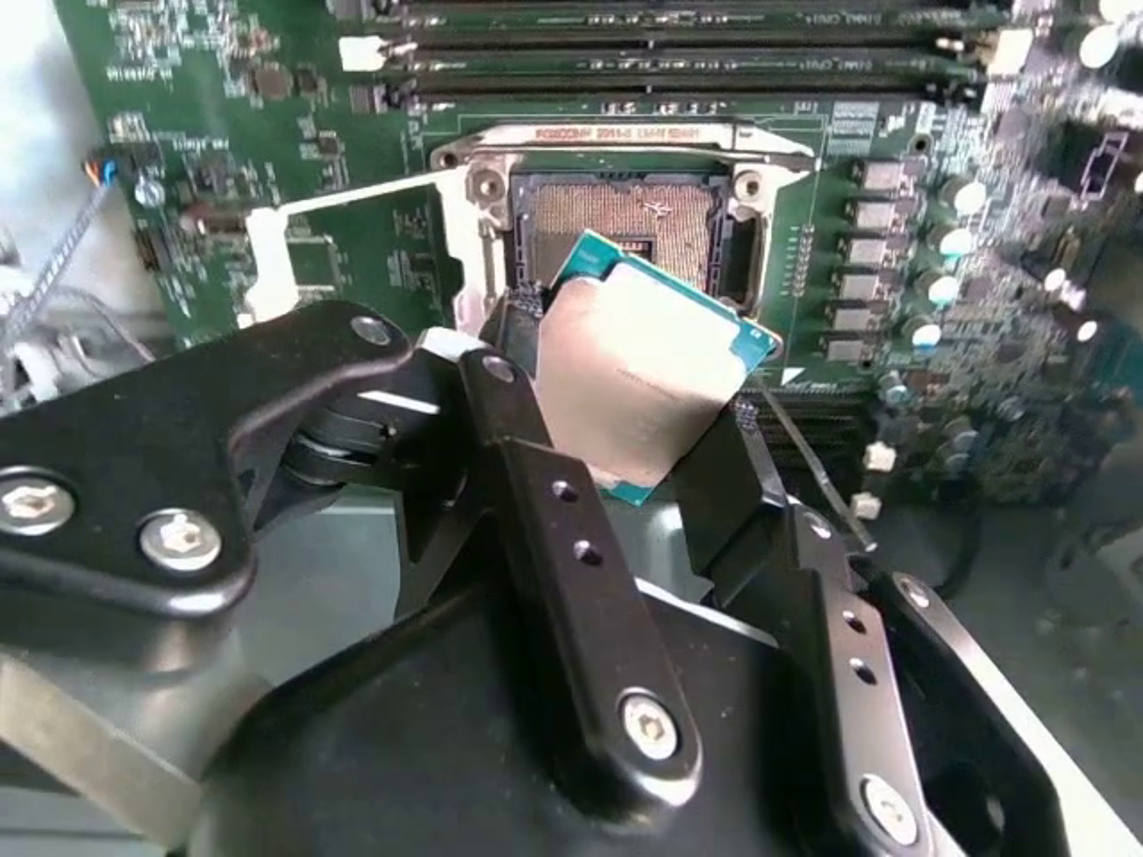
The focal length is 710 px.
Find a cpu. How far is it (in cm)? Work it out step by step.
Location: (643, 366)
Opposite edges: (539, 324), (711, 424)
Apparent size = sqrt((711 - 539)^2 + (424 - 324)^2) = 199 px
True size: about 4.3 cm
Depth = focal length * true size / apparent size = 710 * 4.3 / 199 = 15.3 cm
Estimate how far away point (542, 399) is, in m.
0.15
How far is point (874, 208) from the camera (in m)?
0.19
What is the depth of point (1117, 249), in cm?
19.3
